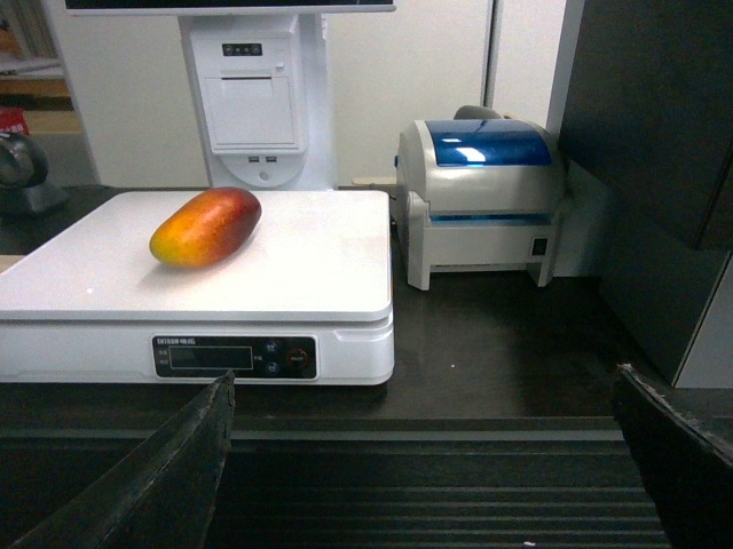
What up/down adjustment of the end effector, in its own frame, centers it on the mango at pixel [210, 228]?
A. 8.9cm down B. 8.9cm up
A.
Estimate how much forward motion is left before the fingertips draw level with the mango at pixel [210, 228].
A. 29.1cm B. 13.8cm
A.
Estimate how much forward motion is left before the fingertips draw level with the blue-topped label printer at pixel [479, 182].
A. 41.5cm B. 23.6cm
A.
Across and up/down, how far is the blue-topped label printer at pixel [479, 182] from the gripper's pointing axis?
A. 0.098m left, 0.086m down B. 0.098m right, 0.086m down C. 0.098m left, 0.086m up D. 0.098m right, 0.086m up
B.
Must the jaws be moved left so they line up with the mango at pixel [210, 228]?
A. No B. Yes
B.
